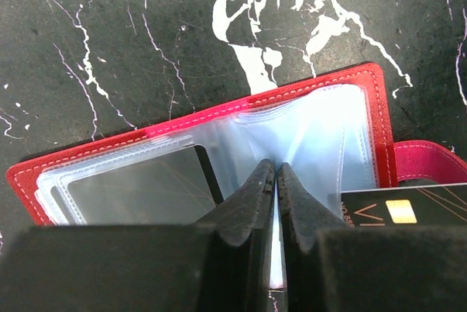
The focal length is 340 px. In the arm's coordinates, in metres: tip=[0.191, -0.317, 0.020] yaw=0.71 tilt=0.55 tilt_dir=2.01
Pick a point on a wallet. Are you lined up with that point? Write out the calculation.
Wallet: pixel (311, 125)
Going straight down, the gripper lands at: (272, 164)
Error right in the picture ≈ 0.017 m
Error up in the picture ≈ 0.020 m
Picture right, in the arm's axes = (cos(yaw), sin(yaw)) = (cos(0.71), sin(0.71)) = (0.758, 0.652)
Picture up, in the arm's axes = (-sin(yaw), cos(yaw)) = (-0.652, 0.758)
Move = error right * picture right + error up * picture up = 0.017 * (0.758, 0.652) + 0.020 * (-0.652, 0.758) = (0.000, 0.026) m
Goal = tip + move = (0.191, -0.317) + (0.000, 0.026) = (0.191, -0.291) m
Length of the move = sqrt(0.000^2 + 0.026^2) = 0.026 m
Lined up (within 0.02 m)? 0.026 >= 0.02, so no
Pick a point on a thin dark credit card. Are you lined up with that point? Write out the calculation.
Thin dark credit card: pixel (453, 203)
Going straight down, the gripper lands at: (272, 164)
Error right in the picture ≈ 0.052 m
Error up in the picture ≈ 0.008 m, ignoring height (the point only appears below the landing spot because of the viewpoint)
Picture right, in the arm's axes = (cos(yaw), sin(yaw)) = (cos(0.71), sin(0.71)) = (0.758, 0.652)
Picture up, in the arm's axes = (-sin(yaw), cos(yaw)) = (-0.652, 0.758)
Move = error right * picture right + error up * picture up = 0.052 * (0.758, 0.652) + 0.008 * (-0.652, 0.758) = (0.034, 0.040) m
Goal = tip + move = (0.191, -0.317) + (0.034, 0.040) = (0.225, -0.277) m
Length of the move = sqrt(0.034^2 + 0.040^2) = 0.052 m
Lined up (within 0.02 m)? 0.052 >= 0.02, so no
